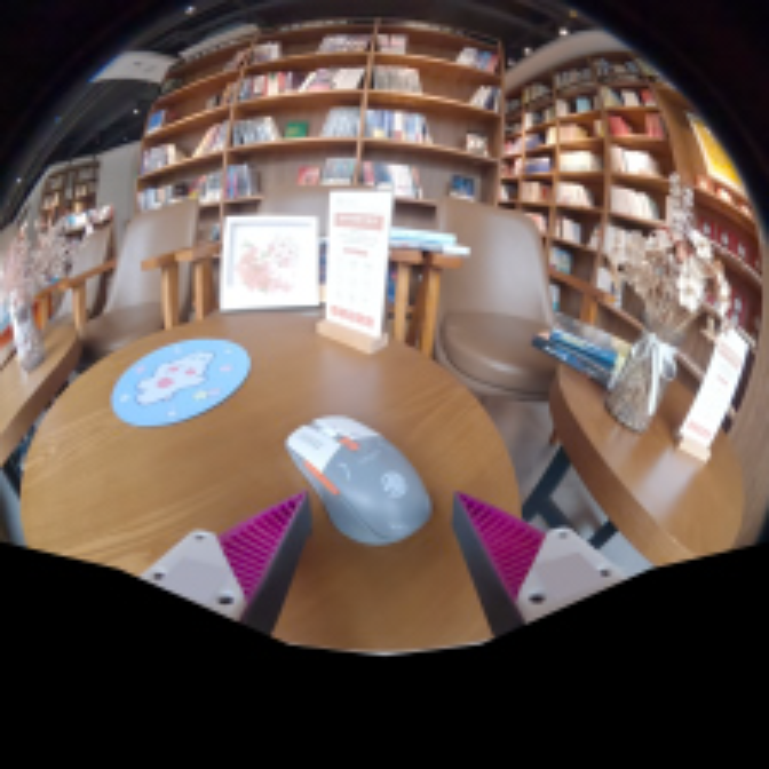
What's the minimum gripper opening that fits around the mouse? (Unit: centimeters) Format: JSON

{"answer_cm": 6.3}

